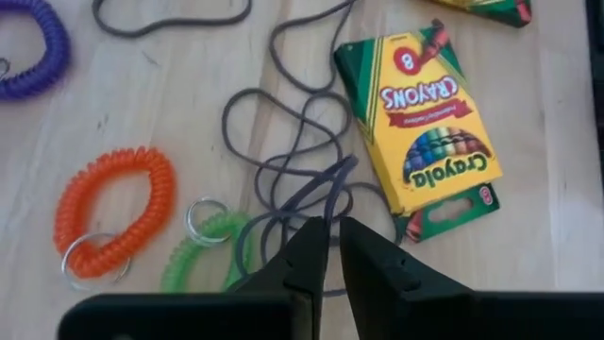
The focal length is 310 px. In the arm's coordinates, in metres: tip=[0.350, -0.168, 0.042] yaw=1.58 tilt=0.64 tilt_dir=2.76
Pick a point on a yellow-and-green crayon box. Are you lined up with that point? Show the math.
Yellow-and-green crayon box: pixel (411, 102)
Spot straight below the gripper: (301, 232)
Offset right in the picture ≈ 0.059 m
Offset up in the picture ≈ 0.068 m
Picture right, in the arm's axes = (cos(yaw), sin(yaw)) = (cos(1.58), sin(1.58)) = (-0.009, 1.000)
Picture up, in the arm's axes = (-sin(yaw), cos(yaw)) = (-1.000, -0.009)
Move = offset right × picture right + offset up × picture up = 0.059 × (-0.009, 1.000) + 0.068 × (-1.000, -0.009) = (-0.069, 0.058) m
Goal = tip + move = (0.350, -0.168) + (-0.069, 0.058) = (0.281, -0.110) m
Distance to move = √((-0.069)² + 0.058²) = 0.090 m
Lined up (within 0.02 m)? 0.090 ≥ 0.02, so no
